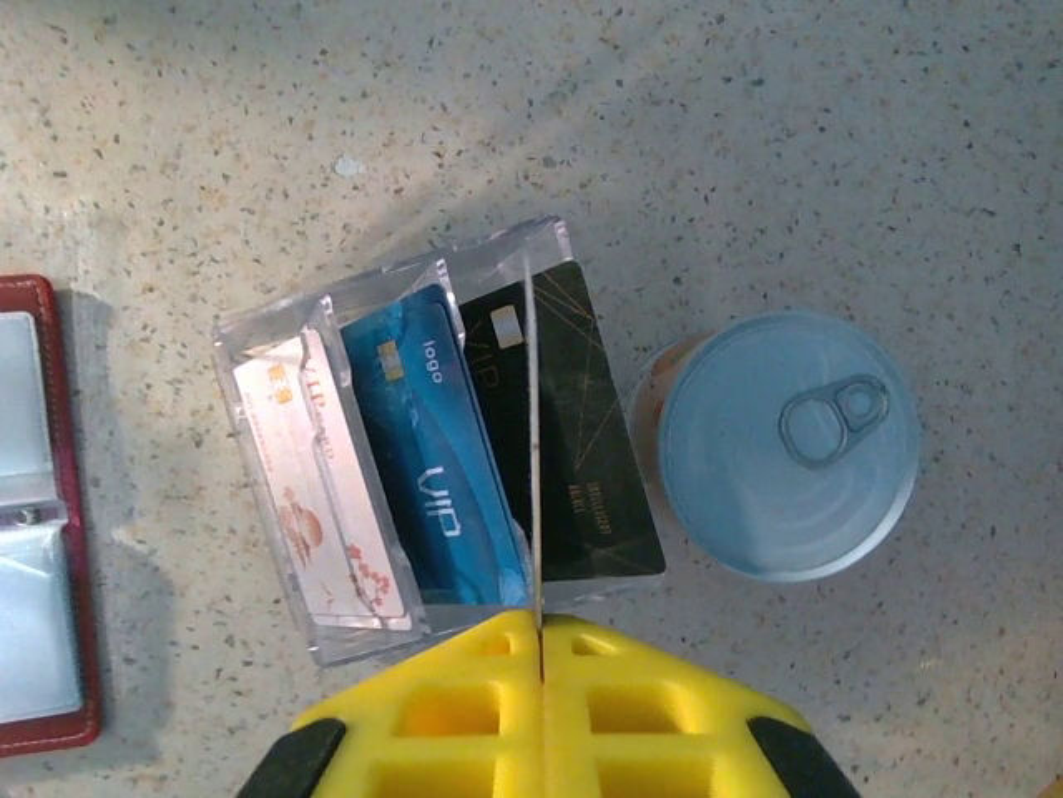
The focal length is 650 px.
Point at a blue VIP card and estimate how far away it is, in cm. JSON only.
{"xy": [426, 431], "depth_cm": 18.6}
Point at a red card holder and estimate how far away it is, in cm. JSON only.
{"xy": [27, 291], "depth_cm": 21.1}
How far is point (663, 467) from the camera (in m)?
0.18
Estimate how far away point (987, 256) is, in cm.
24.8
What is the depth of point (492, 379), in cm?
18.7
